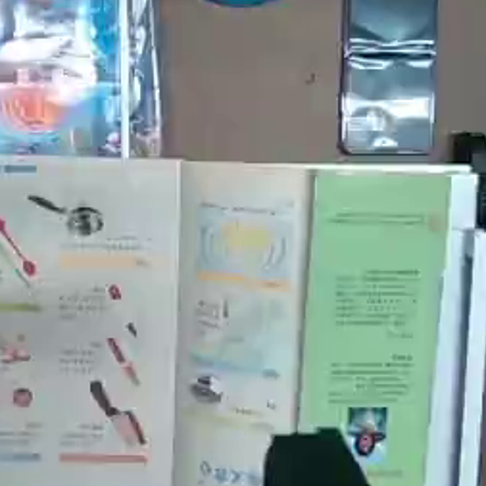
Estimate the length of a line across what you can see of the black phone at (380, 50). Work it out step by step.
Real size ≈ 7.6 cm
Edge pixels: (341, 50), (435, 52)
Size in the image = √((435 − 341)² + (52 − 50)²) = 94 px
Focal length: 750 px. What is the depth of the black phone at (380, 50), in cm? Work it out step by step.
Distance = focal length × real size / size in the image = 750 × 7.6 / 94 = 60.6 cm
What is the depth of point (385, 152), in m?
0.612
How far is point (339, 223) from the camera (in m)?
0.449
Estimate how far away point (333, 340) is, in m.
0.458
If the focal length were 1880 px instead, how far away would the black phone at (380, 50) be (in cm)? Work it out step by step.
Distance = focal length × real size / size in the image = 1880 × 7.6 / 94 = 152.0 cm
